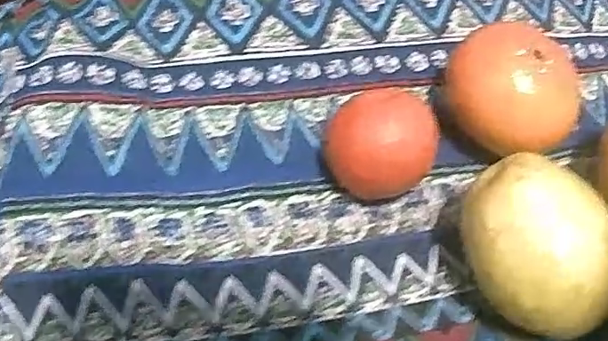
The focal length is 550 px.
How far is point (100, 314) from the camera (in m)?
0.189
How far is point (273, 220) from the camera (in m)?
0.225
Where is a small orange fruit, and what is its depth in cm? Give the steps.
Location: (380, 143)
Edges: (328, 170), (434, 117)
Apparent size = √((434 - 328)² + (170 - 117)²) = 119 px
Real size ≈ 4.8 cm
Depth = focal length · real size / apparent size = 550 · 4.8 / 119 = 22.2 cm
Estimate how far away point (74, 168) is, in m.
0.209
